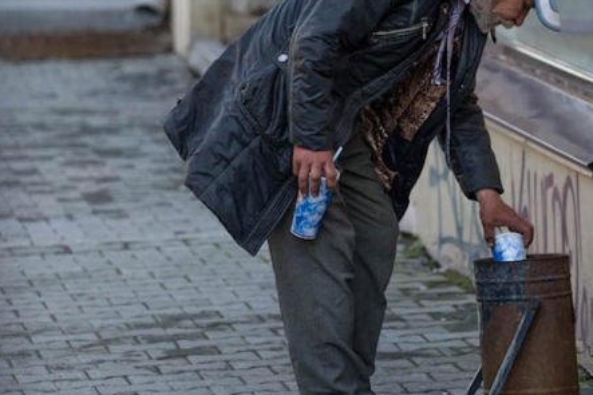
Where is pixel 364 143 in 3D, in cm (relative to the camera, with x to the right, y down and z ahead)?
(19, -15, 946)

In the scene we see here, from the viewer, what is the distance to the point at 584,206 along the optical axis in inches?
434

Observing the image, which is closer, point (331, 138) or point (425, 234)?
point (331, 138)

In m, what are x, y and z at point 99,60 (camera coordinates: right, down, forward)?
(-1.56, -1.08, 26.64)

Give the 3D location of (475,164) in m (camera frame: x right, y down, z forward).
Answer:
(0.51, -0.10, 9.55)

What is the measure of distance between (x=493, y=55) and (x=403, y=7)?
17.3ft

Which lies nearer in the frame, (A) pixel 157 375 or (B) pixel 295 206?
(B) pixel 295 206

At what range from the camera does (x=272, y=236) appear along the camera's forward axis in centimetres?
931

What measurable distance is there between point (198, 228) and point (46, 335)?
3609 millimetres

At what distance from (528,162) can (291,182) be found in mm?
3272

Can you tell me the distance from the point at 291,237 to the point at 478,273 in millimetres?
529

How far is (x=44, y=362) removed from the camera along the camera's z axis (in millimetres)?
11516

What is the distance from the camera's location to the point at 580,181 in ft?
36.4

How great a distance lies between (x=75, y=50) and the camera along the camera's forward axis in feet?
87.9

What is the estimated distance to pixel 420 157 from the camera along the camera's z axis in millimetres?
9660

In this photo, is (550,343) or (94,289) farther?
(94,289)

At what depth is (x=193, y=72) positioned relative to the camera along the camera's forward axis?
82.4ft

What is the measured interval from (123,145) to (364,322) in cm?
1064

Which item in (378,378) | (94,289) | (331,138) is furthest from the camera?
(94,289)

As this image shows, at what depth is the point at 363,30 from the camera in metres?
8.63

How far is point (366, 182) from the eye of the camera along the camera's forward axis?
942 centimetres

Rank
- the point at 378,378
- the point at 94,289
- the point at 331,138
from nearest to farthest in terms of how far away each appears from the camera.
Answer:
the point at 331,138 < the point at 378,378 < the point at 94,289

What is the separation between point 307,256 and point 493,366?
619 millimetres
